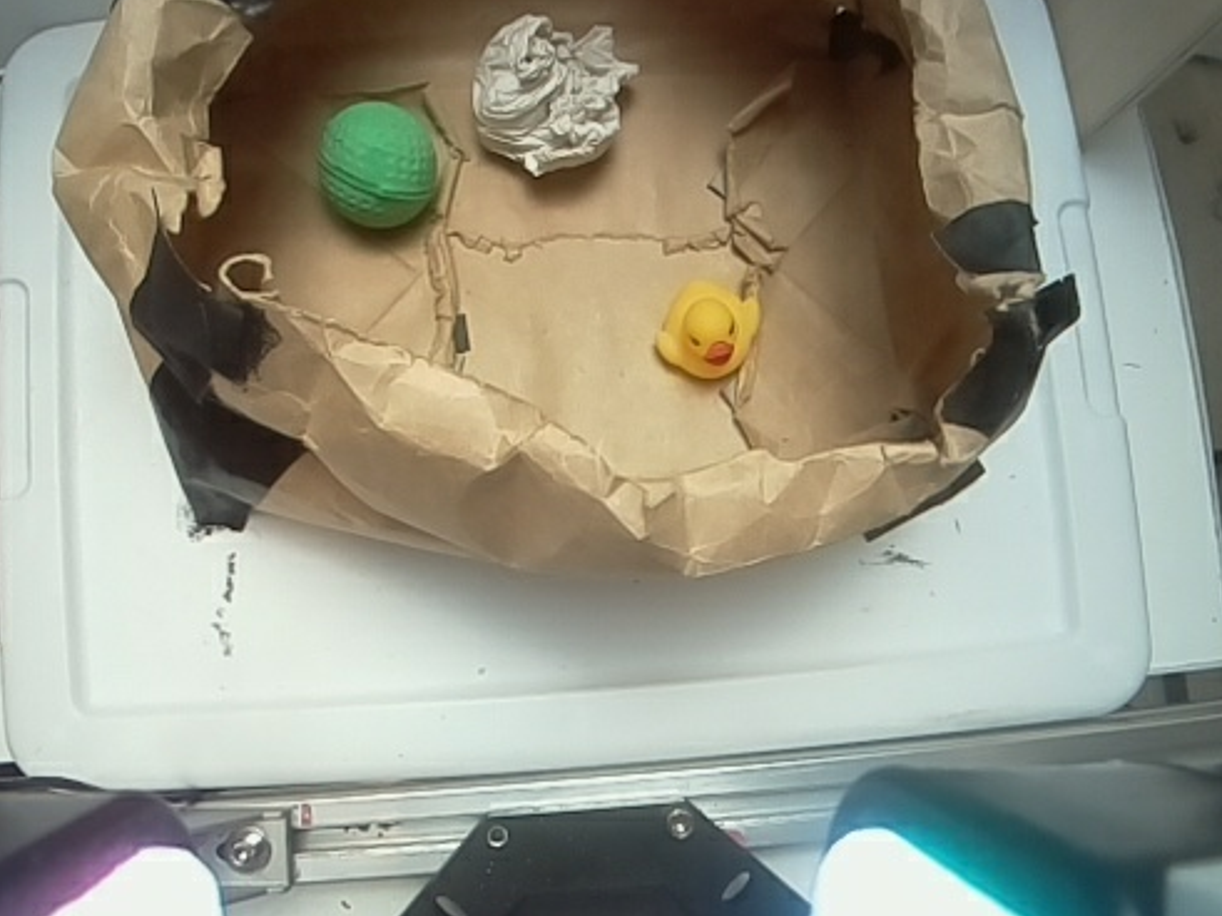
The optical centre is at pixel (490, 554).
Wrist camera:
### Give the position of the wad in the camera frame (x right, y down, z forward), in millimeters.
[21, -159, 275]

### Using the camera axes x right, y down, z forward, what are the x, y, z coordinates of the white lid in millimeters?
[23, 31, 286]

